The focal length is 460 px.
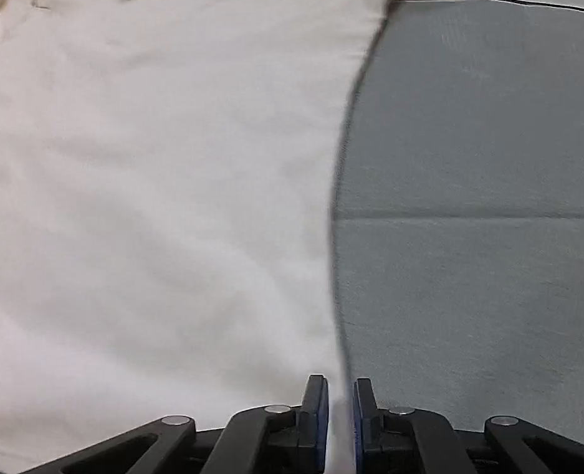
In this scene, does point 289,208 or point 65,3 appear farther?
point 65,3

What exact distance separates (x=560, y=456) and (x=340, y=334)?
0.17 metres

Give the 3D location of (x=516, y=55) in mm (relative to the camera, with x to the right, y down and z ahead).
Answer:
(164, -141, 305)

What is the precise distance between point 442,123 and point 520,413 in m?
0.18

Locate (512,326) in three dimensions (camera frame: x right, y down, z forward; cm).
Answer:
(11.4, 4.6, 22.0)

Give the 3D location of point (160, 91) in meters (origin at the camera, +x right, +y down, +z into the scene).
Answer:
(-0.104, -0.114, 0.344)

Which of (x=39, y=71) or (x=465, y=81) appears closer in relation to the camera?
(x=465, y=81)

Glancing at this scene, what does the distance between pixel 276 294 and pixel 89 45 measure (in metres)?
0.33

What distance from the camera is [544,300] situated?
22.2cm

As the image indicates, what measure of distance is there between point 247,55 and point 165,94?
0.228 feet

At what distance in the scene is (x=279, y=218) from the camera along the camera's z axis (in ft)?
0.89

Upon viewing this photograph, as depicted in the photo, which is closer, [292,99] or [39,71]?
[292,99]

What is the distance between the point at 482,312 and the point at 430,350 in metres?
0.04

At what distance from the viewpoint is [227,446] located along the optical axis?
0.260 ft

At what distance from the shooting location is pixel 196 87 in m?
0.34

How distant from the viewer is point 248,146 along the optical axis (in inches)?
11.85

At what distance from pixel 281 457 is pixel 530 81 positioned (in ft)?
1.02

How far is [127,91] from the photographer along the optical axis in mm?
353

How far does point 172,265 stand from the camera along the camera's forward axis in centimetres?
27.1

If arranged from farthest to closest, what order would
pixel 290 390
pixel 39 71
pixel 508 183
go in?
pixel 39 71, pixel 508 183, pixel 290 390

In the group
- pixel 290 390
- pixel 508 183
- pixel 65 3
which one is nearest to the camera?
pixel 290 390

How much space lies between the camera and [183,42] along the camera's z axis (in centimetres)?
37.1

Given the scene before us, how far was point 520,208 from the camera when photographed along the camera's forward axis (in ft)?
0.82
